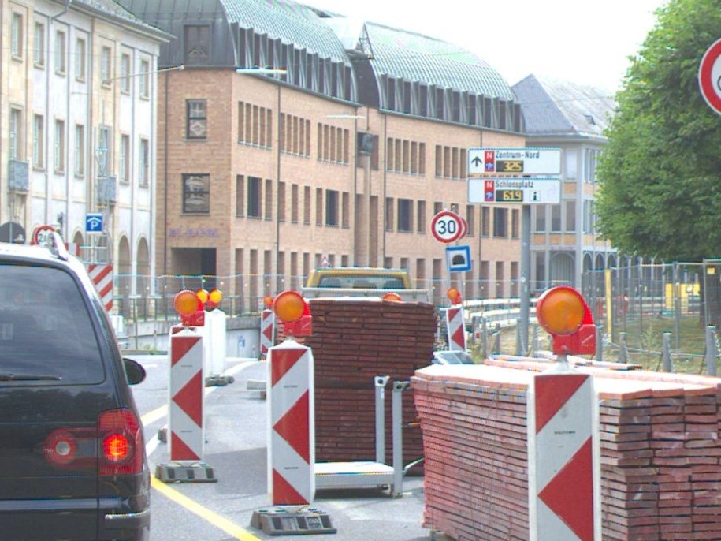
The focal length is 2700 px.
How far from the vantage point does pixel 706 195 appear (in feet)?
228

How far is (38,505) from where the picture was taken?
383 inches

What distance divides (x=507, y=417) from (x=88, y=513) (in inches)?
207

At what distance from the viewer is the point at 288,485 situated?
17309 mm

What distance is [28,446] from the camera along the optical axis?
990 centimetres

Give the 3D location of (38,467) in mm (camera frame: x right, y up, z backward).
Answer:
(-1158, -703, -9752)

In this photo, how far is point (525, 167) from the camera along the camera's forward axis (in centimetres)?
5173

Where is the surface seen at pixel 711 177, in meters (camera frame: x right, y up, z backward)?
(9.24, 2.45, -70.79)

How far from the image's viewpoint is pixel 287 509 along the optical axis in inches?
686

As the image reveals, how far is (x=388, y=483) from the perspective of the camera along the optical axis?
783 inches

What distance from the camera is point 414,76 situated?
1739cm

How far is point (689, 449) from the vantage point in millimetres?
11860

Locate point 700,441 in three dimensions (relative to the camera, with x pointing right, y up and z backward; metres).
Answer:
(1.50, -0.75, -11.88)
